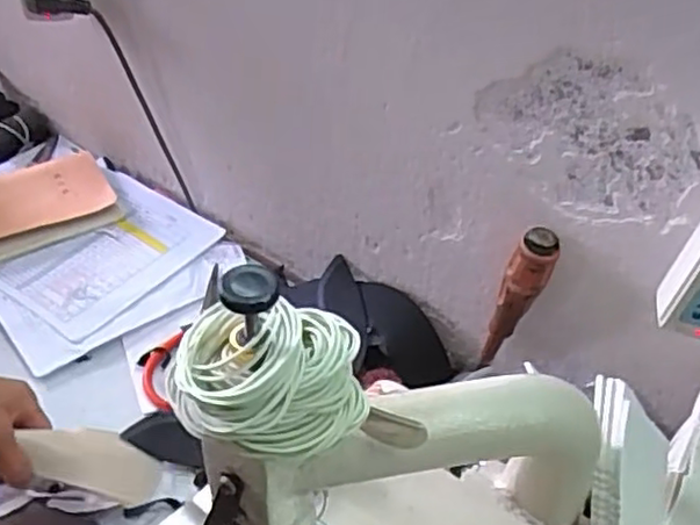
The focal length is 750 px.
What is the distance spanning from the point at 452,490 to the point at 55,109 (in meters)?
0.73

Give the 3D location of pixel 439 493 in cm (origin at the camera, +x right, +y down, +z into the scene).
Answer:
(5.7, 14.6, 47.6)

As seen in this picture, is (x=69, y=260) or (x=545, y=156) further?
(x=69, y=260)

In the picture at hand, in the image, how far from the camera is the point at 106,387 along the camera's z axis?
0.70m

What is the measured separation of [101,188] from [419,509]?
0.56m

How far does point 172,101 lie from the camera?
2.550 ft

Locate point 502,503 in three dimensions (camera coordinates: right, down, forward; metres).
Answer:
(0.095, 0.151, 0.471)

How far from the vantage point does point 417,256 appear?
0.68 meters

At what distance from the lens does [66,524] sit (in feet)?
1.97

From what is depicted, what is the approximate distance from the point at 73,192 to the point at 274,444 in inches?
25.49

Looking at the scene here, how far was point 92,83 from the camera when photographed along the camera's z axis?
0.84 metres

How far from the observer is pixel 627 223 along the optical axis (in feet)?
1.73

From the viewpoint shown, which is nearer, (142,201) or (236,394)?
(236,394)

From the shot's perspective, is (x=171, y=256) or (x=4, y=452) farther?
(x=171, y=256)

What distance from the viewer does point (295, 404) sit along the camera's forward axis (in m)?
0.30

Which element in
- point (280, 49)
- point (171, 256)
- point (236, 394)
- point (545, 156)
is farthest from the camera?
point (171, 256)

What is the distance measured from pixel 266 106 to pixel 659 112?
1.230 ft

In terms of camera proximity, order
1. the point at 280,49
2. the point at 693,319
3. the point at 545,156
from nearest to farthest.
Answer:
the point at 693,319 < the point at 545,156 < the point at 280,49

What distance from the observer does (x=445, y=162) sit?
597 millimetres

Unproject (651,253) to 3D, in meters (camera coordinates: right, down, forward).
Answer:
(0.213, -0.006, 0.531)

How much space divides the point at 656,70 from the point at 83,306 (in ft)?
1.86

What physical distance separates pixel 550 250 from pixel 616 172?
2.94 inches

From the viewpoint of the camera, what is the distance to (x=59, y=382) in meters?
0.70
